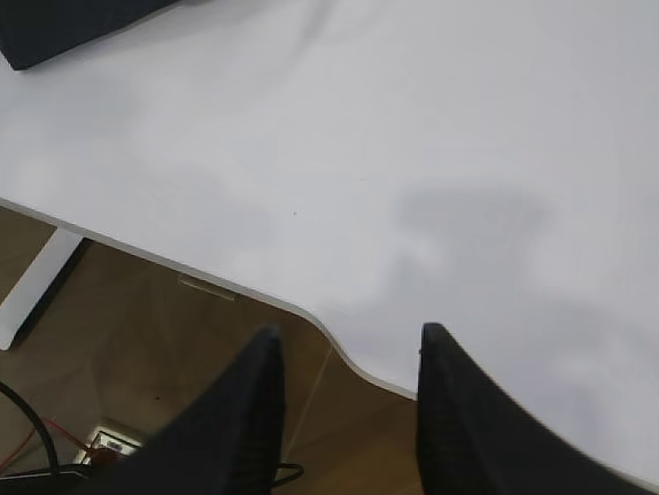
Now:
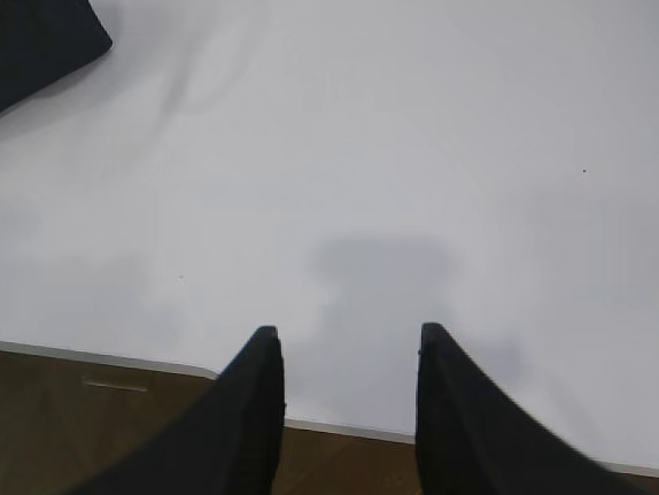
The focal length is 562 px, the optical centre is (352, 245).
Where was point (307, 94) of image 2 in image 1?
[450, 42]
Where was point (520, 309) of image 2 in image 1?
[639, 322]
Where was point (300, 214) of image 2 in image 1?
[418, 170]
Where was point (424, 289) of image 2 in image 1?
[535, 277]
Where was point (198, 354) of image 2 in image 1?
[292, 292]
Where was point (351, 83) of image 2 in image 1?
[502, 36]
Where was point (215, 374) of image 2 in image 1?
[302, 312]
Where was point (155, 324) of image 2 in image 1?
[257, 253]
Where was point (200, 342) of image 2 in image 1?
[296, 281]
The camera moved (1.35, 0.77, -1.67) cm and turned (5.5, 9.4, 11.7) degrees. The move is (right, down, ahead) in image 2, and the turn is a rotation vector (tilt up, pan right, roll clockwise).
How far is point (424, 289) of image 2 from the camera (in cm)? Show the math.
Same point in image 1: (535, 277)
Lens distortion: small
Corrected for the turn = (535, 277) rotated by (-5.5, -9.4, -11.7) degrees = (447, 301)
Parallax in x = 447 − 424 = 23 px
Pixels from centre = 447 − 352 = 95 px
Depth = (focal length × move right − pixels from centre × move ahead) / parallax = (562 × 1.35 − 95 × (-1.67)) / 23 = (758.7 − (-158.65)) / 23 = 917.35 / 23 = 39.9 cm
